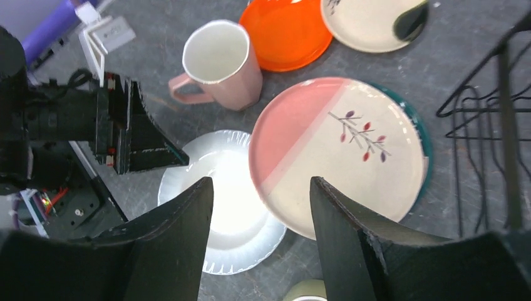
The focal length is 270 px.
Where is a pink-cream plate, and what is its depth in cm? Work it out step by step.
Position in the image: (334, 133)
Opposite edges: (250, 172), (418, 136)
Apparent size = √((418 − 250)² + (172 − 136)²) = 172 px
Actual size ≈ 20.8 cm
Depth = focal length × actual size / apparent size = 270 × 20.8 / 172 = 32.7 cm
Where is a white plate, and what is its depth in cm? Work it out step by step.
Position in the image: (248, 232)
Opposite edges: (192, 141), (243, 271)
Apparent size = √((243 − 192)² + (271 − 141)²) = 140 px
Actual size ≈ 18.1 cm
Depth = focal length × actual size / apparent size = 270 × 18.1 / 140 = 34.9 cm
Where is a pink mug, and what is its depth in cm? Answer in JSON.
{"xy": [220, 63], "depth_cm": 37.1}
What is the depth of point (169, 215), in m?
0.091
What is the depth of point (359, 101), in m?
0.352
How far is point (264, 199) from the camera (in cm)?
31.8
